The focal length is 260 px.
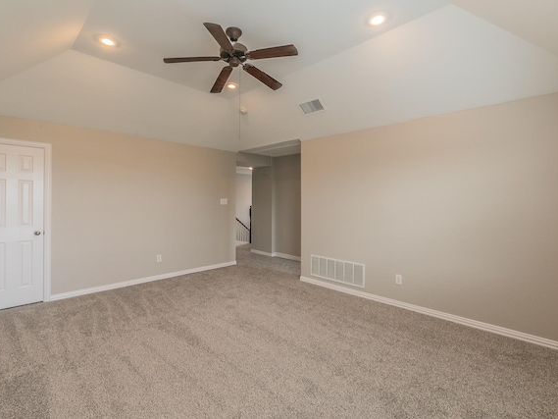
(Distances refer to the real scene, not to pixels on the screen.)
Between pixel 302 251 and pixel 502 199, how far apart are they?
2.90 meters

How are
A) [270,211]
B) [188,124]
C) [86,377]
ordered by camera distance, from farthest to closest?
[270,211], [188,124], [86,377]

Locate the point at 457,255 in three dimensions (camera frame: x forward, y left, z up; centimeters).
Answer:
(321, -215, -56)

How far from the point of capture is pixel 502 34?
2.36 metres

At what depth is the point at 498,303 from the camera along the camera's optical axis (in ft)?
9.71

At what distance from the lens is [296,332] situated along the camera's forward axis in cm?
288

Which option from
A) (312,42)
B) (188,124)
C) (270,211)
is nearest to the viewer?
(312,42)

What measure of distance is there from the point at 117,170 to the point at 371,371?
451 cm

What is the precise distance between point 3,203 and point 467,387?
547cm

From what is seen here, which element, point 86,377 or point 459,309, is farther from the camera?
point 459,309

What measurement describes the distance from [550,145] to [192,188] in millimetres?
5163

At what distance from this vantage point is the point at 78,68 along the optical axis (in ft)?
10.00

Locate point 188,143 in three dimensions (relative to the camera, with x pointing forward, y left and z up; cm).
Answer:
(509, 180, 130)

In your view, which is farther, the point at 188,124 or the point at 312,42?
the point at 188,124

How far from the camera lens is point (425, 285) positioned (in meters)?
3.45

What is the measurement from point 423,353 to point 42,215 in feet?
16.5

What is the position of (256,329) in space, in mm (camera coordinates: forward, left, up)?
(2929, 260, -1353)

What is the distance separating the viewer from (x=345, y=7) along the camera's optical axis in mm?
2223

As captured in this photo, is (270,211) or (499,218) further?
(270,211)

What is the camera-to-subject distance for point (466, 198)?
3140 mm

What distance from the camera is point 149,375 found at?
6.95ft

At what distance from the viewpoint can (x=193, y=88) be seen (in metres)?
3.86

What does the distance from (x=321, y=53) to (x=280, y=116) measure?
1.45 metres
